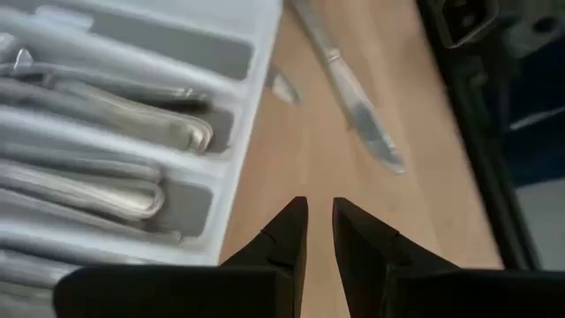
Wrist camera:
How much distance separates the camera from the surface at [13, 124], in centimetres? 17 centimetres.
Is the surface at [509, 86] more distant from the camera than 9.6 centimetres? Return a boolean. True
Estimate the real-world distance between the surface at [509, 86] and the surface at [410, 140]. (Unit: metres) About 0.08 metres, straight-line.
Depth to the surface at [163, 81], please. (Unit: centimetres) Depth: 20 centimetres.
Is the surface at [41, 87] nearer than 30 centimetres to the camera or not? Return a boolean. True
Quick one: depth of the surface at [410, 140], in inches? Its depth is about 9 inches.
